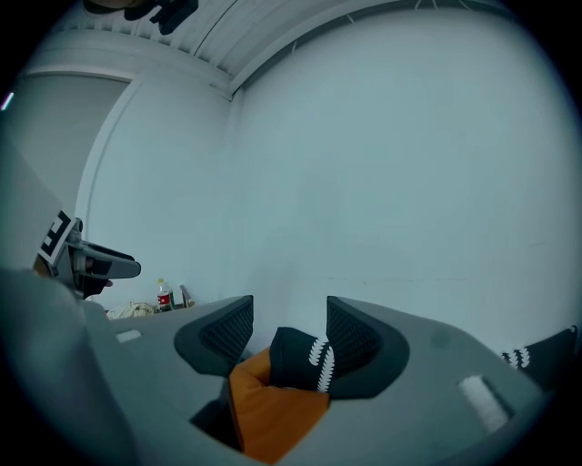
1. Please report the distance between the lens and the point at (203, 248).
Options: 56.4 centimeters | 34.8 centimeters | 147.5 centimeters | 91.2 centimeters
91.2 centimeters
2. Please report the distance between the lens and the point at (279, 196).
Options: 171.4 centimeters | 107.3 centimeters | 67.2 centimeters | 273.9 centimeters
67.2 centimeters
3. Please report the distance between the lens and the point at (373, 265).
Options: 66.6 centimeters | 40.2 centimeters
40.2 centimeters
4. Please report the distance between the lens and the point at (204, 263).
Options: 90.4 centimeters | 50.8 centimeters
90.4 centimeters
